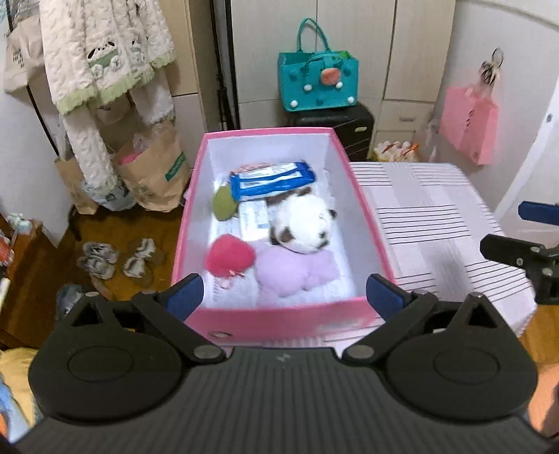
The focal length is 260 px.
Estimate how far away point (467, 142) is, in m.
0.88
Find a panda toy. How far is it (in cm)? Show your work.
Location: (303, 223)
Edges: (276, 209), (330, 235)
Size in the image = √((330 - 276)² + (235 - 209)²) = 60 px
Actual size ≈ 7.5 cm
Depth = focal length · actual size / size in the image = 260 · 7.5 / 60 = 32.5 cm
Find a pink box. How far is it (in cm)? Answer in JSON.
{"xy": [196, 223], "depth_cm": 31.0}
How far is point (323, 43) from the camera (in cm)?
89.6
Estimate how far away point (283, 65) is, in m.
0.79
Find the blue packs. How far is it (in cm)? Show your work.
Location: (270, 180)
Edges: (231, 189), (313, 171)
Size in the image = √((313 - 231)² + (189 - 171)²) = 84 px
Actual size ≈ 12.6 cm
Depth = focal length · actual size / size in the image = 260 · 12.6 / 84 = 39.0 cm
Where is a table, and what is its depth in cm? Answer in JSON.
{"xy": [436, 223], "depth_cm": 41.0}
